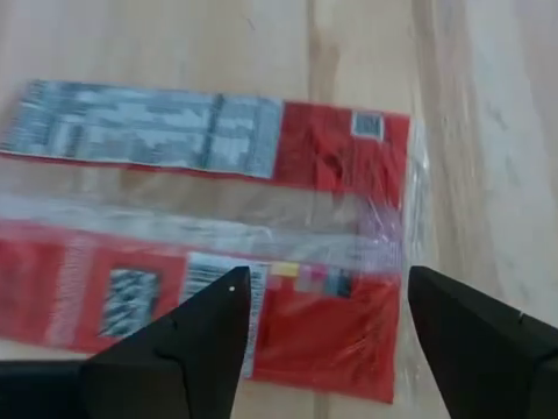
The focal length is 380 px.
<question>Along the viewing direction, how far away is the surface at (259, 80)?
A) 6.6 in B) 4.6 in</question>
<answer>A)</answer>
<question>Along the viewing direction, how far away is the surface at (428, 331)?
A) 34.5 in B) 16.3 in C) 7.7 in D) 3.6 in</question>
<answer>D)</answer>
<question>Along the viewing direction, how far away is the surface at (527, 307)?
A) 5.2 in B) 9.5 in</question>
<answer>A)</answer>
<question>Along the viewing direction, how far away is the surface at (6, 258)?
A) 5.8 in B) 2.7 in C) 12.6 in D) 1.2 in</question>
<answer>A)</answer>
